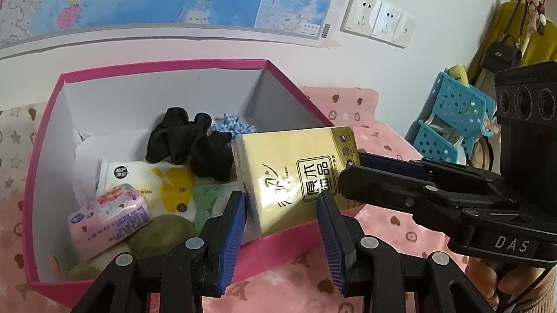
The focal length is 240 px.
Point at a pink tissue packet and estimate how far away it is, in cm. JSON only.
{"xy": [110, 220], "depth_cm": 14.0}
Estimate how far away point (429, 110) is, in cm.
84.7
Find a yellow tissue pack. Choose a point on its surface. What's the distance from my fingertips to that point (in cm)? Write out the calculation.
Where the fingertips would meet: at (281, 198), depth ≈ 13.1 cm
Yellow tissue pack: at (298, 173), depth ≈ 12.5 cm
Forward = object depth - fingertip depth = 12.5 - 13.1 = -0.6 cm
Right of the fingertips ≈ 0.8 cm
Down from the fingertips ≈ -1.5 cm
Straight-line distance = √(forward² + right² + down²) = √((-0.6)² + 0.8² + (-1.5)²) = 1.8 cm
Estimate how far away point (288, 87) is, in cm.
31.5
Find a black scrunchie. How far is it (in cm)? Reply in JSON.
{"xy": [191, 142], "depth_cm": 24.2}
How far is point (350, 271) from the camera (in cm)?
6.8
